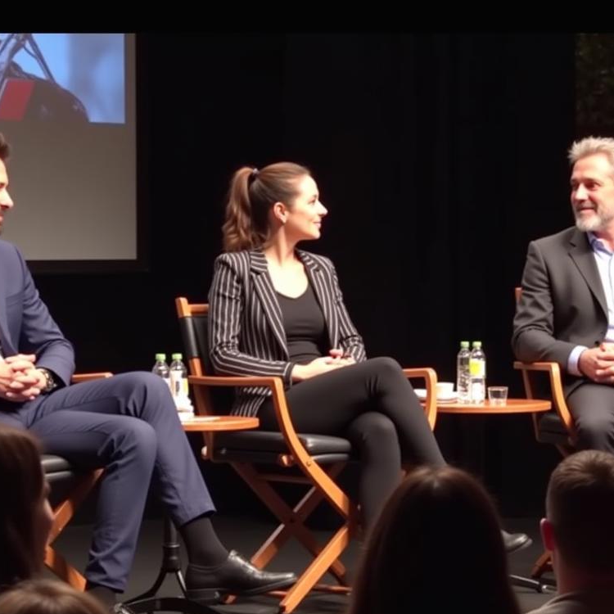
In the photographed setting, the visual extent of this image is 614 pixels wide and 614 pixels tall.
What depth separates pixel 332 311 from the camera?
11.1 metres

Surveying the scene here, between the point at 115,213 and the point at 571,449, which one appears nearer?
the point at 571,449

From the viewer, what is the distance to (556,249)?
11378 millimetres

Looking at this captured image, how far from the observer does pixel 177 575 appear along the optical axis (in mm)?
9981

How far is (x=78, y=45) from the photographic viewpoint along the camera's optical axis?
1383 cm

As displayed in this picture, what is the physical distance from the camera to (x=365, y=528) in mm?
10151

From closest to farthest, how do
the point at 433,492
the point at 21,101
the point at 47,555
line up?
the point at 433,492 → the point at 47,555 → the point at 21,101

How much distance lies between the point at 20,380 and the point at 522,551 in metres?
3.92

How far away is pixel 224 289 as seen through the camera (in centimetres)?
1069

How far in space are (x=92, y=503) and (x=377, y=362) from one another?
14.4ft

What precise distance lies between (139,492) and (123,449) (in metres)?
0.13

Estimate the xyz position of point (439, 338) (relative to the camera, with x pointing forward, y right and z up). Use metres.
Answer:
(14.00, 0.56, -0.13)

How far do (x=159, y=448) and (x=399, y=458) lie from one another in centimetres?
104

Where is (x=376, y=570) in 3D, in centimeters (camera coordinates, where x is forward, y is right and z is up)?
(447, 9, -35)

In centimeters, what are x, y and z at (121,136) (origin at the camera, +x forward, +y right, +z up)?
(1426, -80, 73)

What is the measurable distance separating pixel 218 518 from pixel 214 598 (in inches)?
210

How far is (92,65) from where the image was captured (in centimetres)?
1394

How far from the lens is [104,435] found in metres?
9.01

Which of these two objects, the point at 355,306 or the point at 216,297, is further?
the point at 355,306

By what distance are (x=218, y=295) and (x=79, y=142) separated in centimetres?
348

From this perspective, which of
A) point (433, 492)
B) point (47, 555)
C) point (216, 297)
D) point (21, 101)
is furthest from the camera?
point (21, 101)

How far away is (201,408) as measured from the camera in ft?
35.7

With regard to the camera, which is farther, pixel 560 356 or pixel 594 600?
pixel 560 356
